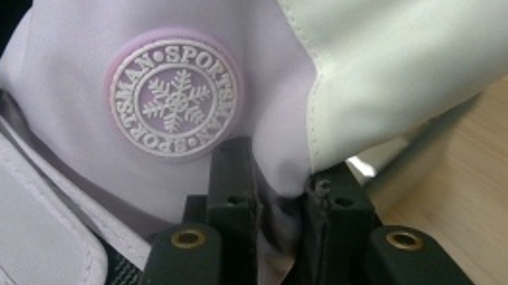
Q: Which object has less sideways clearance from the picture's right border, the glove at <295, 35> or the round snowflake badge at <176, 83>?
A: the glove
Q: When handing tools across in bottom-to-top image order, which of the round snowflake badge at <176, 83> or the glove at <295, 35> passes over first?
A: the round snowflake badge
Q: Suppose the round snowflake badge at <176, 83> gets flicked horizontally so it crosses the whole picture before leaving. Does it go right or left?
A: right
